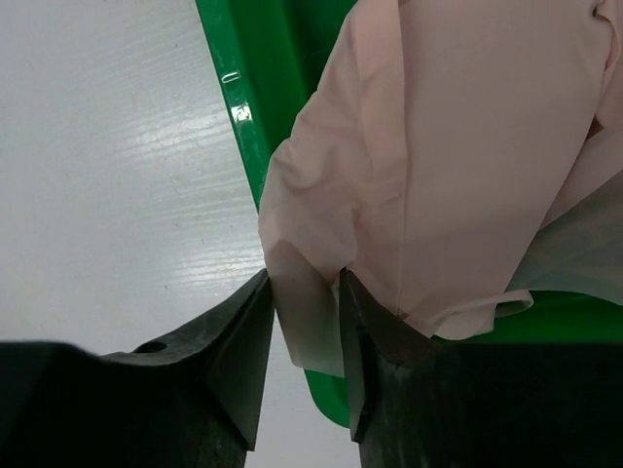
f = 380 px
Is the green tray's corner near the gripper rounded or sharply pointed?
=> Rounded
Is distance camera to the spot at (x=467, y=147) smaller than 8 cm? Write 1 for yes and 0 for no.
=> 0
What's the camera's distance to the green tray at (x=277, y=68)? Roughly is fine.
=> ~15 cm.
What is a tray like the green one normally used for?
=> Holding or carrying items
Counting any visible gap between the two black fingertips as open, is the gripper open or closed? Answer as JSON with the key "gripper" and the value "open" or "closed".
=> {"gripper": "open"}
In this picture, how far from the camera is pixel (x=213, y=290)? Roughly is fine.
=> ~23 cm.
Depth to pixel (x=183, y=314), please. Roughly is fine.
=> ~24 cm.
